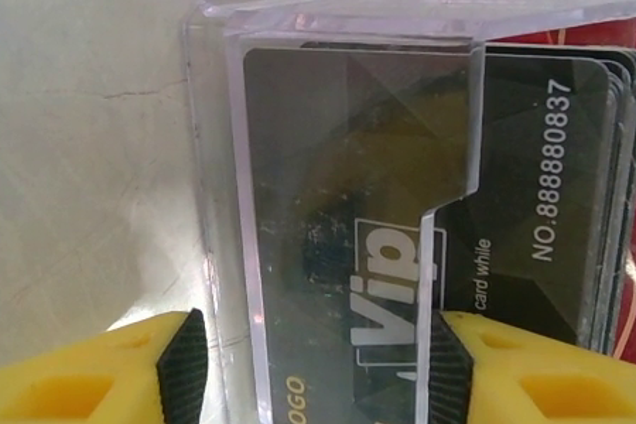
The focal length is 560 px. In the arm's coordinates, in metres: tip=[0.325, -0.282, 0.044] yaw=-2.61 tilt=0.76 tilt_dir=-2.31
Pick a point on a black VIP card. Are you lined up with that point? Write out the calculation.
Black VIP card: at (361, 130)
Where the gripper would land, going straight down: (291, 326)
Offset right in the image ≈ 0.004 m
Offset up in the image ≈ 0.037 m
Image right, in the arm's axes = (cos(yaw), sin(yaw)) = (cos(-2.61), sin(-2.61)) = (-0.862, -0.507)
Image up, in the arm's axes = (-sin(yaw), cos(yaw)) = (0.507, -0.862)
Move = offset right × image right + offset up × image up = 0.004 × (-0.862, -0.507) + 0.037 × (0.507, -0.862) = (0.015, -0.034) m
Target = tip + move = (0.325, -0.282) + (0.015, -0.034) = (0.340, -0.316) m
Distance to move = √(0.015² + (-0.034)²) = 0.037 m
Lined up (within 0.02 m)? 0.037 ≥ 0.02, so no
